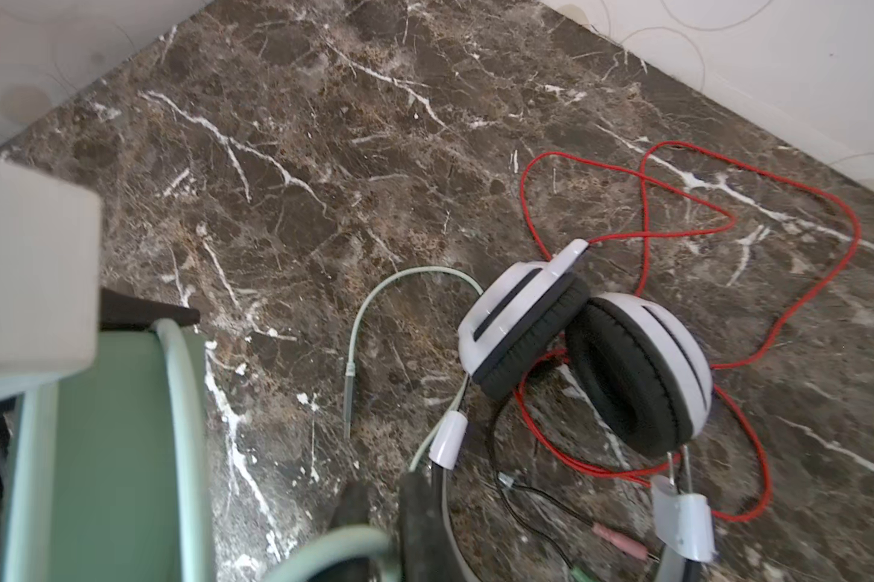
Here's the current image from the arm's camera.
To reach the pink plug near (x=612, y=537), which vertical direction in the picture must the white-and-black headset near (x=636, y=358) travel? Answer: Down.
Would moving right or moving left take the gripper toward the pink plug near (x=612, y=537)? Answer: Right.
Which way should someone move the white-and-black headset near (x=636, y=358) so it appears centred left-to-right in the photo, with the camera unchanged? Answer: Left.
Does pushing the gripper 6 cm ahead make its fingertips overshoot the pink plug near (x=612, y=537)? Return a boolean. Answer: False
